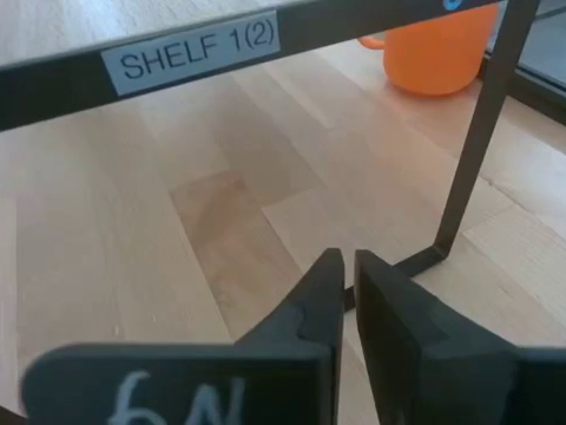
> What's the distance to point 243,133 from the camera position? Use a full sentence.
Point 243,133 sits 31.6cm from the camera.
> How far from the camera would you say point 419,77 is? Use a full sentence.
Point 419,77 lies at roughly 32.1cm from the camera.
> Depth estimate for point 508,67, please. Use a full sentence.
The camera is separated from point 508,67 by 13.5cm.
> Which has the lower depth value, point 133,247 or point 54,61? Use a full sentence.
In the depth comparison of point 133,247 and point 54,61, the closer one is point 54,61.
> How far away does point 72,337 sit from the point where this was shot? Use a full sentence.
The camera sees point 72,337 at a depth of 19.9cm.
